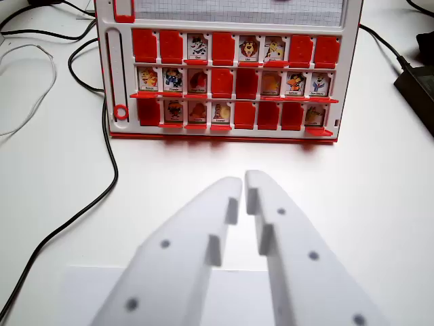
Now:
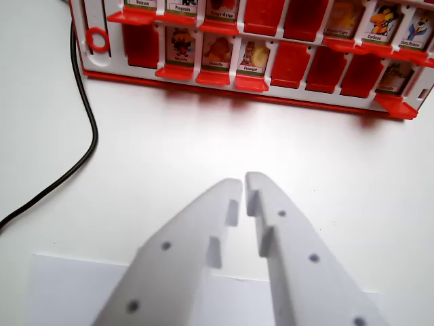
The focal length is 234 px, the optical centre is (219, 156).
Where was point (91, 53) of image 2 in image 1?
[116, 121]
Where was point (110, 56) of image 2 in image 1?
[128, 121]
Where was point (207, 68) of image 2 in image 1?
[192, 123]
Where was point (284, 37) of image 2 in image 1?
[237, 98]
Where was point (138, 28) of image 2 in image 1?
[147, 102]
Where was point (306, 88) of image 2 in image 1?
[258, 128]
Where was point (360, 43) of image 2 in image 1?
[284, 96]
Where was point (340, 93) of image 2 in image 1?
[281, 129]
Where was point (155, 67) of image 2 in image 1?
[158, 125]
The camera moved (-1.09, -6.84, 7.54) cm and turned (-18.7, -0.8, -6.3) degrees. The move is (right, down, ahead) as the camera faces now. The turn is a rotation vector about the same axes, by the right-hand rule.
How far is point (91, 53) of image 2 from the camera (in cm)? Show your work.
Same point in image 1: (116, 121)
Lens distortion: small
With the camera's turn undone = (116, 121) rotated by (18.7, 0.8, 6.3) degrees = (117, 23)
Disparity in y = 23 - 53 = -30 px
Pixels from centre = 23 - 156 = -133 px
Depth = (focal length × move down - pixels from centre × move ahead) / disparity = (234 × (-6.84) - (-133) × 7.54) / (-30) = (-1600.56 - (-1002.82)) / (-30) = -597.74 / (-30) = 19.9 cm
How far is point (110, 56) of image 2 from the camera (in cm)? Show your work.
Same point in image 1: (128, 121)
Lens distortion: small
With the camera's turn undone = (128, 121) rotated by (18.7, 0.8, 6.3) degrees = (131, 25)
Disparity in y = 25 - 56 = -31 px
Pixels from centre = 25 - 156 = -131 px
Depth = (focal length × move down - pixels from centre × move ahead) / disparity = (234 × (-6.84) - (-131) × 7.54) / (-31) = (-1600.56 - (-987.74)) / (-31) = -612.82 / (-31) = 19.8 cm
